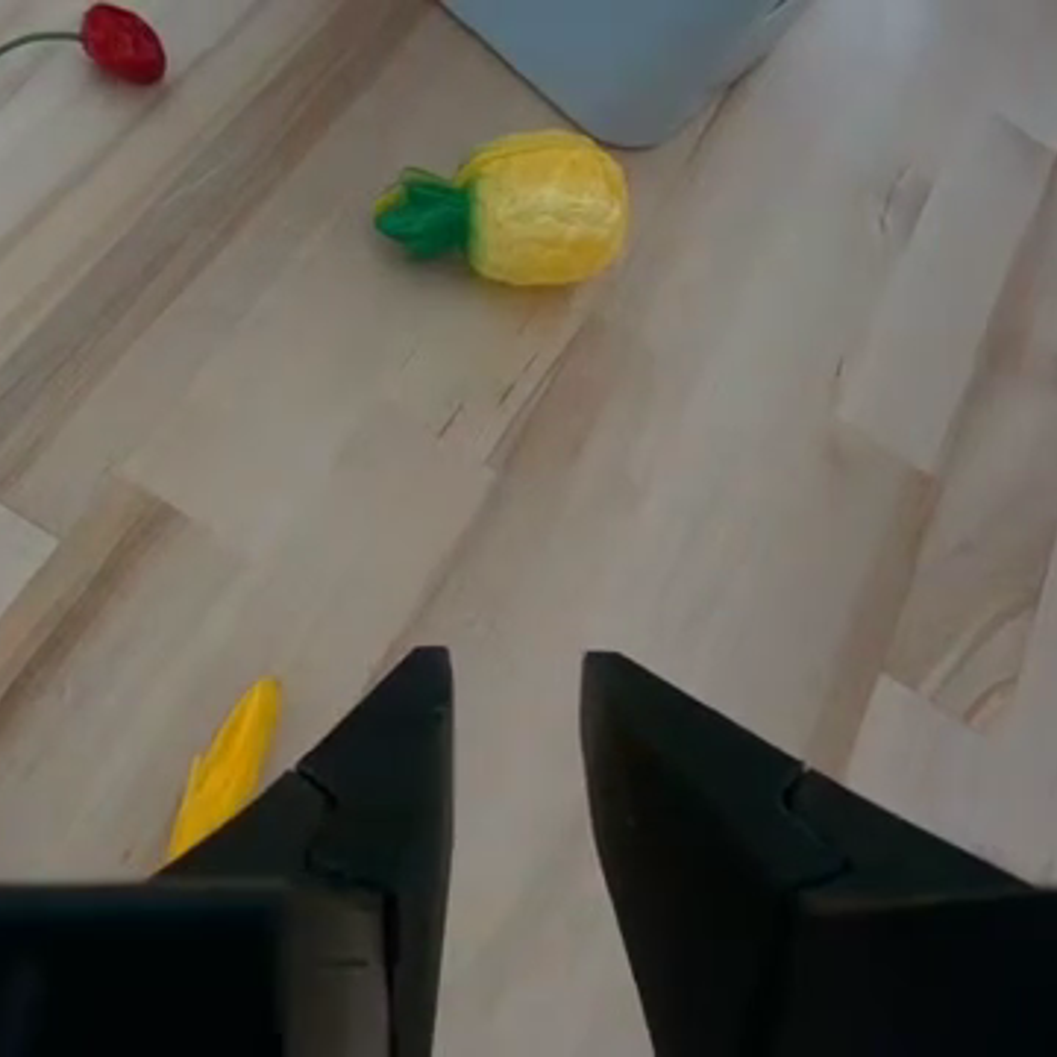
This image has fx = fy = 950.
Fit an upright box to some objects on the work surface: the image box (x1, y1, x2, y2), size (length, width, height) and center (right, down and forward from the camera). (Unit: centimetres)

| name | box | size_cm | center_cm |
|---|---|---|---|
| yellow toy pineapple | [376, 132, 628, 285] | [7.3, 4.0, 4.4] | [-1.0, -9.8, 31.0] |

